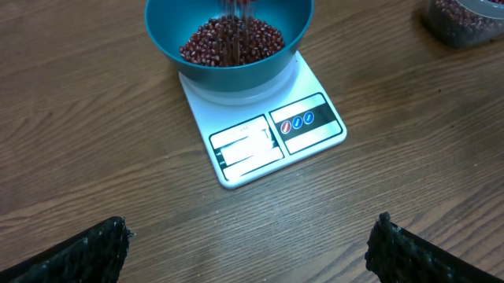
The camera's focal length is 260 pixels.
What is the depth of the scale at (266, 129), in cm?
30.4
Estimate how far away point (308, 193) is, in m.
0.27
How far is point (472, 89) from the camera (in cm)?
32.0
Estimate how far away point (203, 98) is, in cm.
29.9
